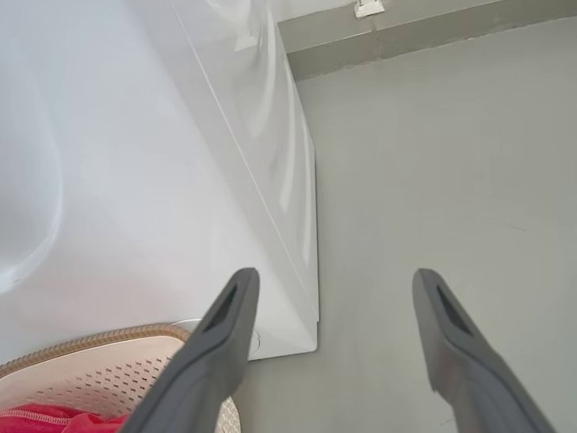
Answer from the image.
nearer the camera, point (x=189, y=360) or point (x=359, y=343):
Point (x=189, y=360).
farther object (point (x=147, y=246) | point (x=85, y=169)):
Point (x=147, y=246).
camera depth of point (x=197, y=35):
257 millimetres.
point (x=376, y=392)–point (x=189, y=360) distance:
400 millimetres.
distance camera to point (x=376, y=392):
416 millimetres.
